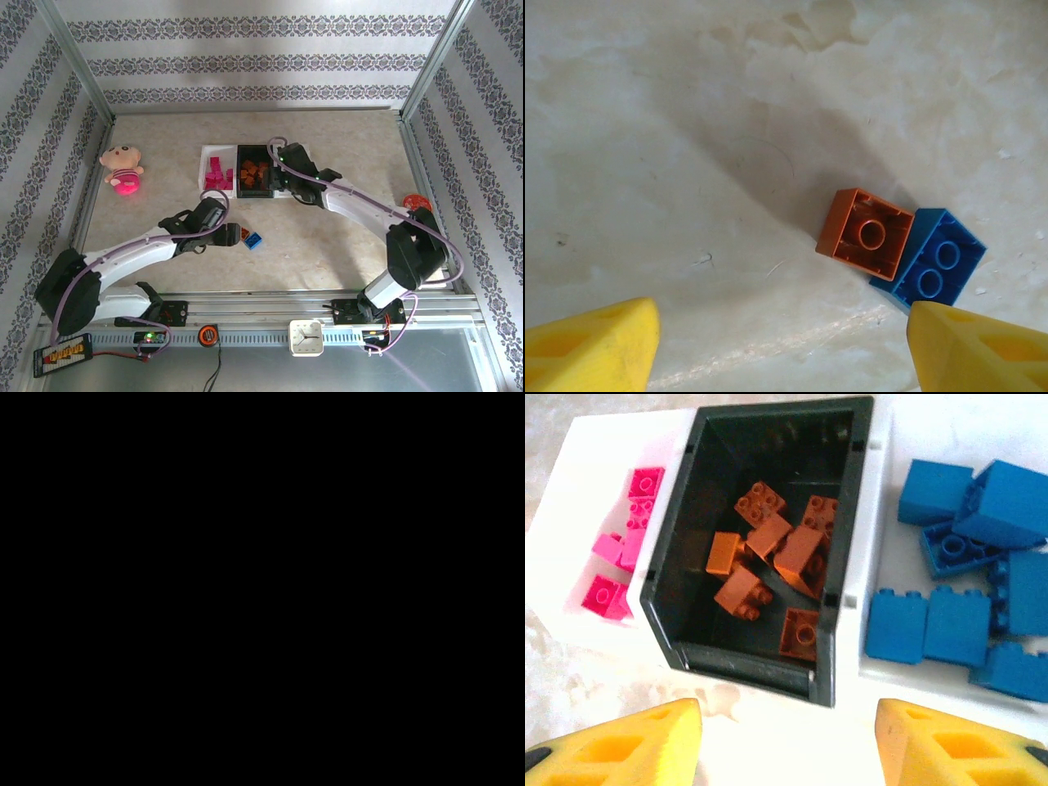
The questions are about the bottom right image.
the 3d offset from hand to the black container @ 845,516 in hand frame Right 3.1 cm, up 3.5 cm, forward 10.1 cm
